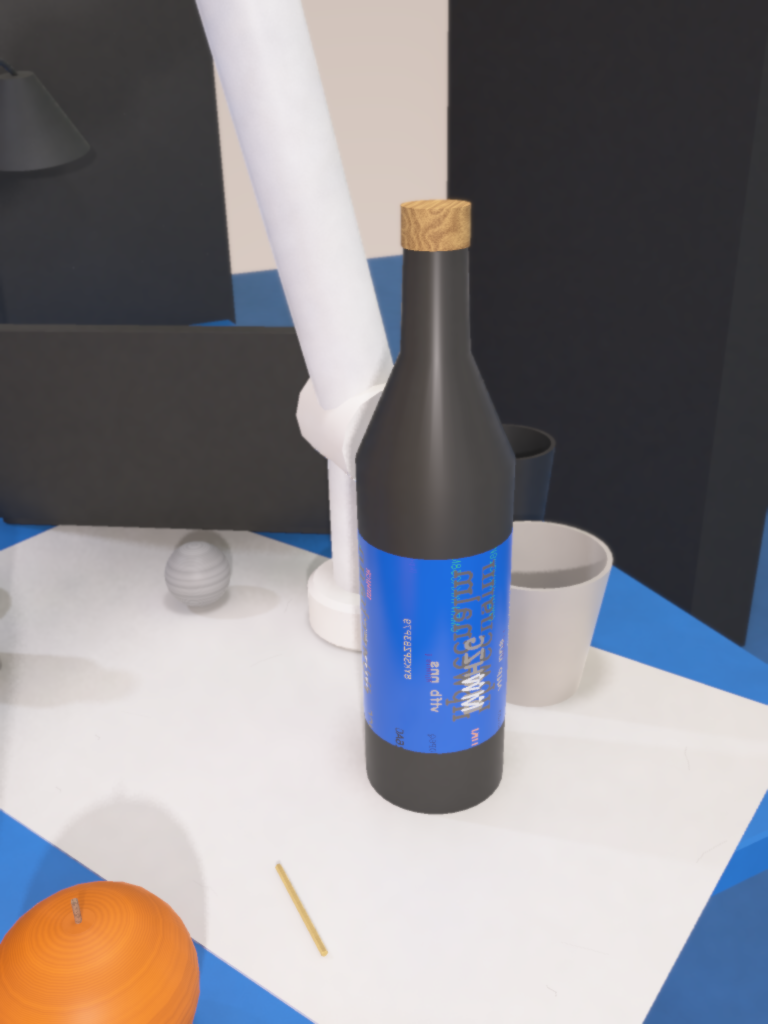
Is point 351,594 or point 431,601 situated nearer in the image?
point 431,601

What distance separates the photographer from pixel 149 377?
2.289 feet

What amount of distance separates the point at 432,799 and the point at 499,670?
0.078 m

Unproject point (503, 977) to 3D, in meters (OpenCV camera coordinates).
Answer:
(0.051, 0.199, 0.413)

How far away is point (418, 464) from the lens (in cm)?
42.5

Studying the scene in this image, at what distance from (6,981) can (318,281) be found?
0.371 m

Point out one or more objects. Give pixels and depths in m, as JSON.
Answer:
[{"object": "laptop", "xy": [157, 429], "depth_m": 0.736}, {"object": "ball", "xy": [197, 573], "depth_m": 0.674}]

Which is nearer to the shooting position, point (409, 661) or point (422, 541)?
point (422, 541)

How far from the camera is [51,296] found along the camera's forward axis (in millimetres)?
1362

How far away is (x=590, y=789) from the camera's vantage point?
518mm

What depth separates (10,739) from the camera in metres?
0.567

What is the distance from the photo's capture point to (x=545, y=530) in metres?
0.613

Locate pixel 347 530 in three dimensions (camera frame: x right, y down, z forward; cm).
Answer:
(-2.4, 1.2, 62.6)

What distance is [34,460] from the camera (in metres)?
0.775

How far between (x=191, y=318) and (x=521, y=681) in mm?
1045

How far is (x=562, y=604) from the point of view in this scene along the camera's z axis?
0.542m

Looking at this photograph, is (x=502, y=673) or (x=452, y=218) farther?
(x=502, y=673)

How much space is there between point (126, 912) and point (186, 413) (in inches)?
16.79
